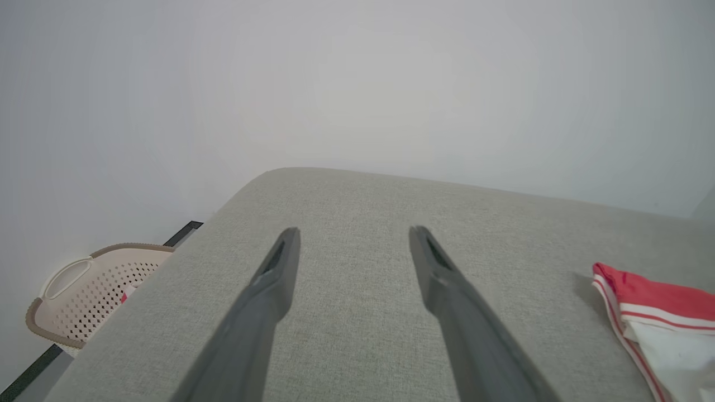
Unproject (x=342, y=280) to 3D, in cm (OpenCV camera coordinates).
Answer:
(-1.3, 8.7, 27.1)

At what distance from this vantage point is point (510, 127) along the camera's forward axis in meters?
0.529

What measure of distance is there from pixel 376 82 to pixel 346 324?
436 mm

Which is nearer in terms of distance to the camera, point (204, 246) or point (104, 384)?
point (104, 384)

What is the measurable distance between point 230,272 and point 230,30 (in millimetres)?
471

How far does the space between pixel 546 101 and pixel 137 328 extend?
672mm

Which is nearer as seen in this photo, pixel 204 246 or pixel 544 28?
pixel 204 246

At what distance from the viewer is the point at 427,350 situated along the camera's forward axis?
0.215m

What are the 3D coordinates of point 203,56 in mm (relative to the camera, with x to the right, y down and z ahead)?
(-306, -276, 544)

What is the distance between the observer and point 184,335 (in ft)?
0.715

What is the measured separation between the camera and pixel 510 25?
45.5cm

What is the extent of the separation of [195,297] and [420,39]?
1.678 feet

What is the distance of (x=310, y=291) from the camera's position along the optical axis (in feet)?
0.848

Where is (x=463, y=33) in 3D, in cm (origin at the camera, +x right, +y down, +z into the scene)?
(18.9, -27.8, 46.9)

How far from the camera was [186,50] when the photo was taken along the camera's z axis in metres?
0.541

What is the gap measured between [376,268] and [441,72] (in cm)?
39.3

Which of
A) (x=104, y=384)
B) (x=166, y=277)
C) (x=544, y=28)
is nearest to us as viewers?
(x=104, y=384)

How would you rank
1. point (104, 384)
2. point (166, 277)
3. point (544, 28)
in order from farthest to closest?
point (544, 28) → point (166, 277) → point (104, 384)

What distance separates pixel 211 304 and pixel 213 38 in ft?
1.682

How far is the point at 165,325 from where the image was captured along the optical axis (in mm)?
226

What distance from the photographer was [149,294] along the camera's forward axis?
0.256 metres

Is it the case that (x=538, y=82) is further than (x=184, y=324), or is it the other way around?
(x=538, y=82)

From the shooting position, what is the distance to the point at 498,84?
0.494m
